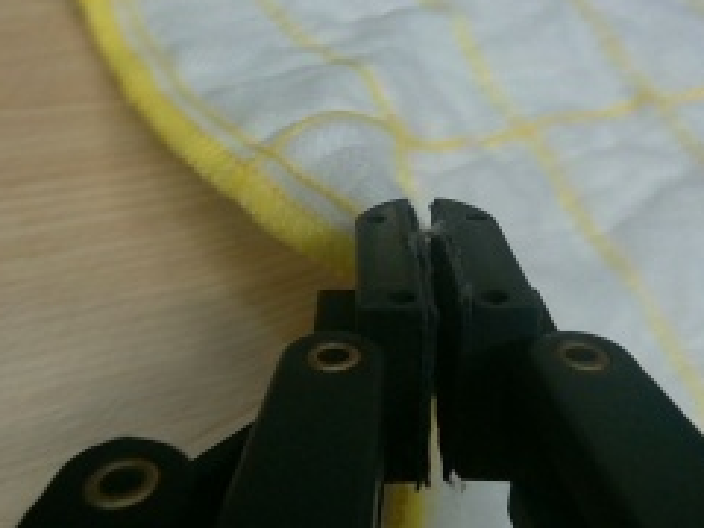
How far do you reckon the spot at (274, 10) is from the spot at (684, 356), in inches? 5.5 inches
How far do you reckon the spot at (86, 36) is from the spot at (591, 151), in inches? 5.4 inches
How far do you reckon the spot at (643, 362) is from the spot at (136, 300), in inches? 4.3 inches
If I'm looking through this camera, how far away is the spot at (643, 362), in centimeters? 14.2 centimeters
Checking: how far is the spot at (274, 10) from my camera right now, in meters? 0.180 meters
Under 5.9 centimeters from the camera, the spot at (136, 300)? no
